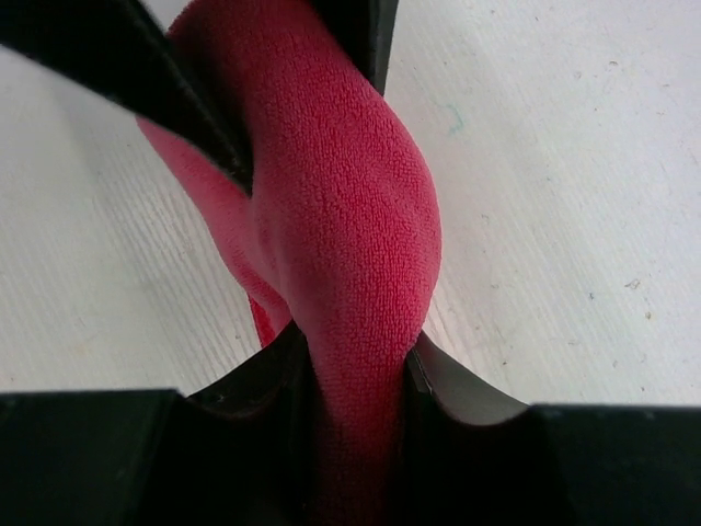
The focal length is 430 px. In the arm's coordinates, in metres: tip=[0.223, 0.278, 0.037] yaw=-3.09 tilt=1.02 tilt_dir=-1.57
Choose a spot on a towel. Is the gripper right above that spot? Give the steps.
Towel: pixel (332, 247)
Going straight down, the gripper lands at: (355, 321)
Gap right in the picture ≈ -0.009 m
Gap up in the picture ≈ 0.016 m
Picture right, in the arm's axes = (cos(yaw), sin(yaw)) = (cos(-3.09), sin(-3.09)) = (-0.999, -0.052)
Picture up, in the arm's axes = (-sin(yaw), cos(yaw)) = (0.052, -0.999)
Move = gap right * picture right + gap up * picture up = -0.009 * (-0.999, -0.052) + 0.016 * (0.052, -0.999) = (0.010, -0.016) m
Target = tip + move = (0.223, 0.278) + (0.010, -0.016) = (0.233, 0.262) m
Distance to move = sqrt(0.010^2 + (-0.016)^2) = 0.019 m
Lined up (within 0.02 m)? 0.019 < 0.02, so yes
